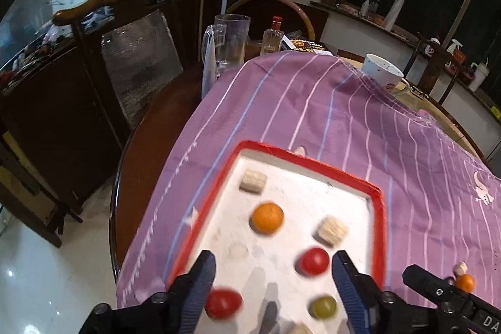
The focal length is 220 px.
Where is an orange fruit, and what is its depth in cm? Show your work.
Position in the image: (268, 216)
Endpoints: (255, 230), (279, 206)
Size in pixels = √((279 − 255)² + (230 − 206)²) = 34 px
Actual size ≈ 3.5 cm
Depth = focal length × actual size / size in pixels = 220 × 3.5 / 34 = 22.6 cm
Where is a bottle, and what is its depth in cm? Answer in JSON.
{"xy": [272, 36], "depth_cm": 48.1}
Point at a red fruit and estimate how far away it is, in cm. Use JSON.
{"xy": [225, 301], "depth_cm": 17.2}
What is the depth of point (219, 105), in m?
0.296
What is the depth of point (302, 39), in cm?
59.1
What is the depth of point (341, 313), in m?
0.207
